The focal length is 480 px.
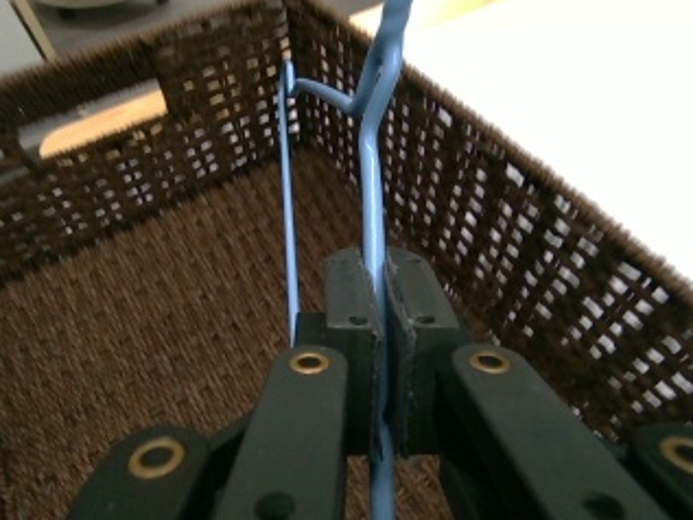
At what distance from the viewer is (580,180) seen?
0.351 meters

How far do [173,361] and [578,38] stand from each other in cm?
45.6

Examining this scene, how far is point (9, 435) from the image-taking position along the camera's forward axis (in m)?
0.233

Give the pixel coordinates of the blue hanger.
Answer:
[372, 162]

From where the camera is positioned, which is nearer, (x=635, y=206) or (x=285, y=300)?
(x=285, y=300)

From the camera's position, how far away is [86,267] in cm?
29.3

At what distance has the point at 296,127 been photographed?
0.351 m

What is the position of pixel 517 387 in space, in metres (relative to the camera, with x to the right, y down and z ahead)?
(0.024, 0.018, 0.067)

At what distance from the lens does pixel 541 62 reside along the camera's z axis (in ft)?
1.426

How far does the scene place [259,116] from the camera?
0.322 m

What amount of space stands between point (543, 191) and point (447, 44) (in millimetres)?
316

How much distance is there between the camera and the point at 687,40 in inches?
17.92

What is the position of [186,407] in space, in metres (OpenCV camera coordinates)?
(-0.084, 0.077, 0.244)

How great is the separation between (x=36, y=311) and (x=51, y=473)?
9.9cm

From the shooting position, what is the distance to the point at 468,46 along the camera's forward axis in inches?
17.60

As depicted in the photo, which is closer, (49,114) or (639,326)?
(639,326)

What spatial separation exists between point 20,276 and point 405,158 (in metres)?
0.248

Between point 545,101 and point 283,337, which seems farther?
point 545,101

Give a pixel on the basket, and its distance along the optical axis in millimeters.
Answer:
(538,247), 202 millimeters
